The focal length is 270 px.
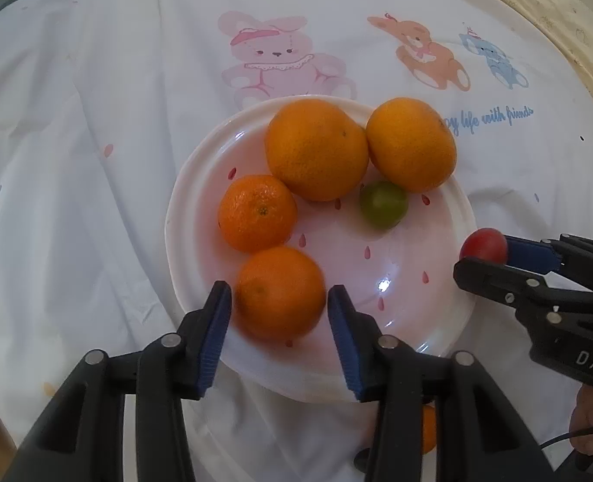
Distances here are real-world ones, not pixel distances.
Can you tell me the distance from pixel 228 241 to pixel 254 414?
9.8 cm

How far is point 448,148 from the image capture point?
0.438ft

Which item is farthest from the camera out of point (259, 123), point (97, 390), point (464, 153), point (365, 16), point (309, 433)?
point (365, 16)

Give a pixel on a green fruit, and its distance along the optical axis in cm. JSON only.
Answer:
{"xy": [383, 204], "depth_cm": 15.8}

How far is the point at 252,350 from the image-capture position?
12.2cm

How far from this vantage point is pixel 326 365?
132 mm

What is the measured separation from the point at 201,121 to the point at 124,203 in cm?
7.9

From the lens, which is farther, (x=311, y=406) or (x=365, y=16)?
(x=365, y=16)

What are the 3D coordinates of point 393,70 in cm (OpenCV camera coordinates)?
(9.5, -15.9, 20.4)

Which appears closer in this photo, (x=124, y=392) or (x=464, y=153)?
(x=124, y=392)

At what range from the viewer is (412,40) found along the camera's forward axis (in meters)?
0.22

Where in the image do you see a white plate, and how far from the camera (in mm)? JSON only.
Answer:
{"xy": [190, 223], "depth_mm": 138}

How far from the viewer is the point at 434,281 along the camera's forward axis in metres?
0.16

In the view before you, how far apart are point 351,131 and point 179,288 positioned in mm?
123

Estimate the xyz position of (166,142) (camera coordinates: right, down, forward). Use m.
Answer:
(-0.088, -0.067, 0.159)

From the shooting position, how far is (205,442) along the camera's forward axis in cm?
11.3

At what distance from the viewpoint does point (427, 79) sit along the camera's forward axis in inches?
8.11

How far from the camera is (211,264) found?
141 millimetres

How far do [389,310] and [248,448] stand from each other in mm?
119

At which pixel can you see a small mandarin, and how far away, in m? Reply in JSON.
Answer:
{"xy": [257, 214], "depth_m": 0.128}
